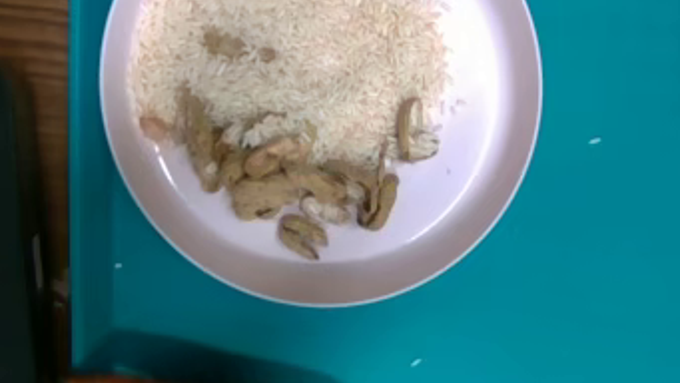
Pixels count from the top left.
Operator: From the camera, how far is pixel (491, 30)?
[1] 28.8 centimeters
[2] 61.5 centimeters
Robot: 1
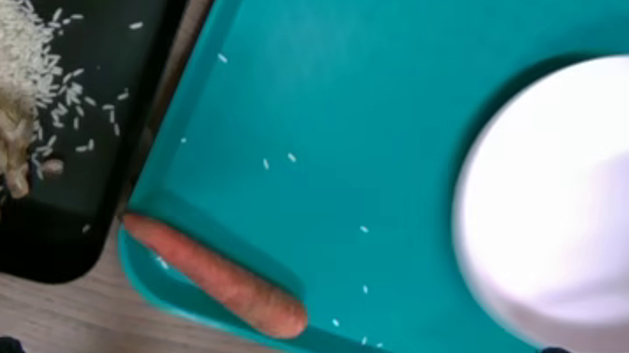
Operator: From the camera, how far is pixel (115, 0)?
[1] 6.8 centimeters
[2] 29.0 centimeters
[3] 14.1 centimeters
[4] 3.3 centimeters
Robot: 2
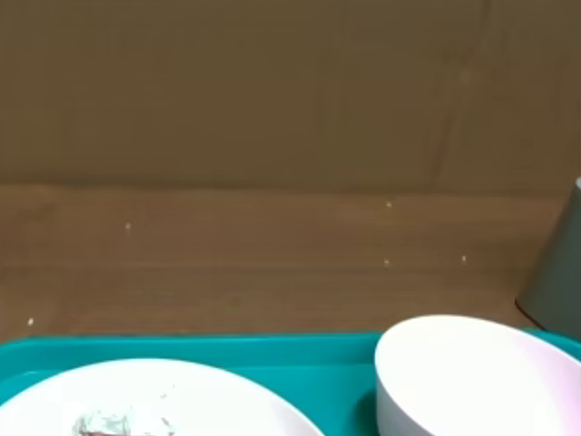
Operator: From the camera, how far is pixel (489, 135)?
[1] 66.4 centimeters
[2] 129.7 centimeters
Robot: 1
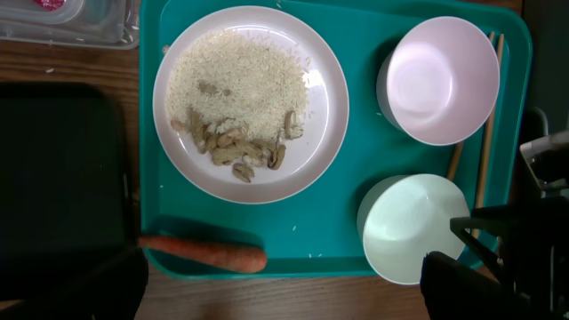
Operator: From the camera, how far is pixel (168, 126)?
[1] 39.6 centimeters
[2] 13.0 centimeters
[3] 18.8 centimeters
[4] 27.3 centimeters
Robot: 4
